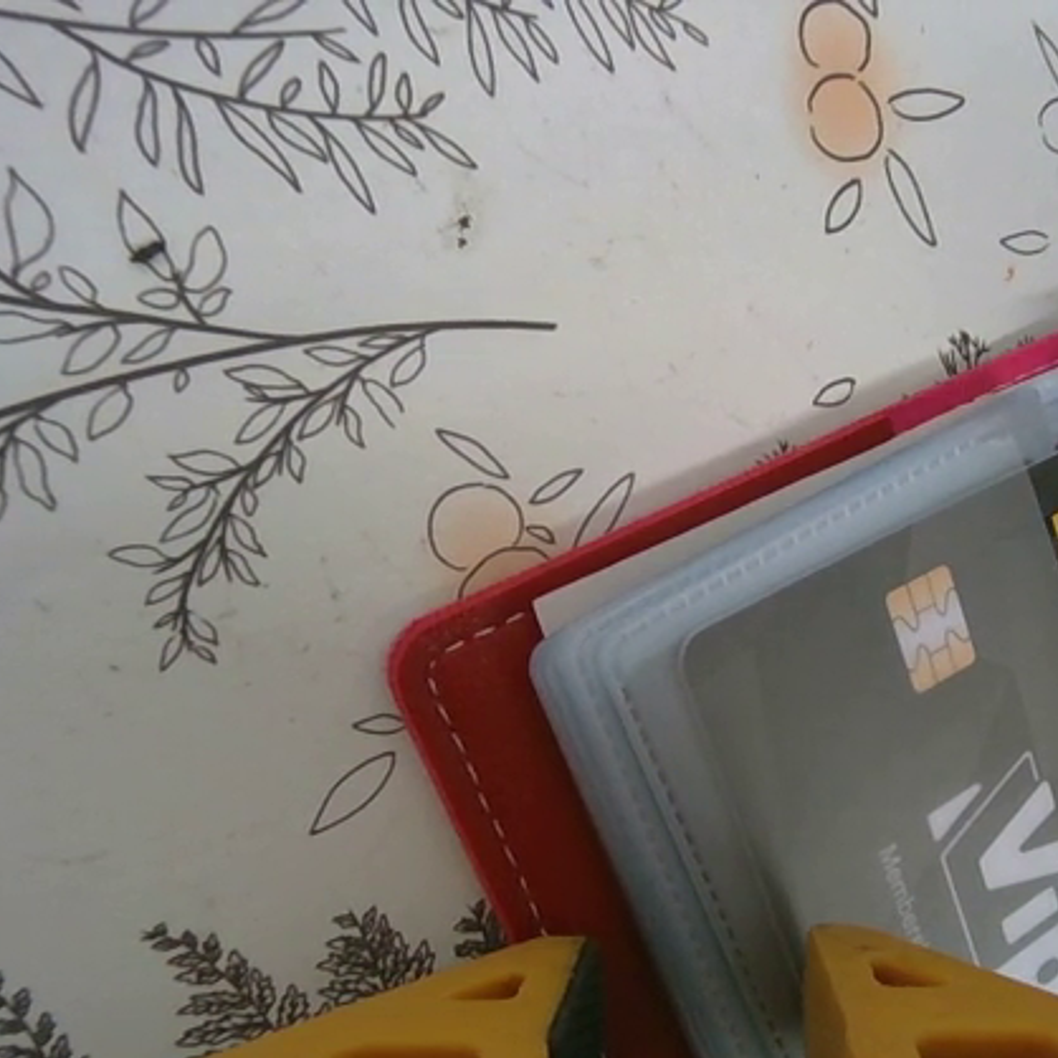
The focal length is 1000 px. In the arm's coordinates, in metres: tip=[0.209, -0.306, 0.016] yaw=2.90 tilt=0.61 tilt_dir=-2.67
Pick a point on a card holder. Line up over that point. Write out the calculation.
Card holder: pixel (474, 760)
Going straight down, the gripper lands at: (698, 979)
Gap right in the image: about -0.020 m
Gap up in the image: about 0.022 m
Image right, in the arm's axes = (cos(yaw), sin(yaw)) = (cos(2.90), sin(2.90)) = (-0.971, 0.239)
Image up, in the arm's axes = (-sin(yaw), cos(yaw)) = (-0.239, -0.971)
Move = gap right * image right + gap up * image up = -0.020 * (-0.971, 0.239) + 0.022 * (-0.239, -0.971) = (0.014, -0.026) m
New position = tip + move = (0.209, -0.306) + (0.014, -0.026) = (0.223, -0.332) m
Length of the move = sqrt(0.014^2 + (-0.026)^2) = 0.030 m
Already lined up (within 0.02 m)? 0.030 >= 0.02, so no
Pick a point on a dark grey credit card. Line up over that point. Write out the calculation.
Dark grey credit card: pixel (892, 785)
Going straight down, the gripper lands at: (698, 979)
Gap right in the image: about 0.021 m
Gap up in the image: about 0.016 m
Image right, in the arm's axes = (cos(yaw), sin(yaw)) = (cos(2.90), sin(2.90)) = (-0.971, 0.239)
Image up, in the arm's axes = (-sin(yaw), cos(yaw)) = (-0.239, -0.971)
Move = gap right * image right + gap up * image up = 0.021 * (-0.971, 0.239) + 0.016 * (-0.239, -0.971) = (-0.024, -0.011) m
New position = tip + move = (0.209, -0.306) + (-0.024, -0.011) = (0.185, -0.317) m
Length of the move = sqrt((-0.024)^2 + (-0.011)^2) = 0.026 m
Already lined up (within 0.02 m)? 0.026 >= 0.02, so no
